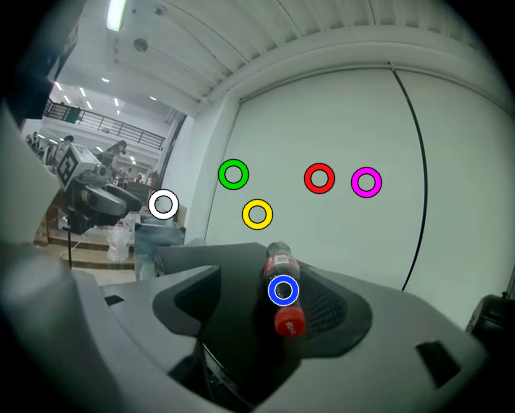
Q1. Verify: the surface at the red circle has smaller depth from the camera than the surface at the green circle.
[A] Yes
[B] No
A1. A

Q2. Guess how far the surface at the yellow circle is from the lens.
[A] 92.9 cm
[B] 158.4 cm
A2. A

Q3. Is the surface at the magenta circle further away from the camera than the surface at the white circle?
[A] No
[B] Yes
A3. A

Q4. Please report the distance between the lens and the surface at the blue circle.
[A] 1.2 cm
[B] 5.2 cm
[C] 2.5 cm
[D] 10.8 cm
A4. D

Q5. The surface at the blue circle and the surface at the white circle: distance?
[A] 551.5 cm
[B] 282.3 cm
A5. B

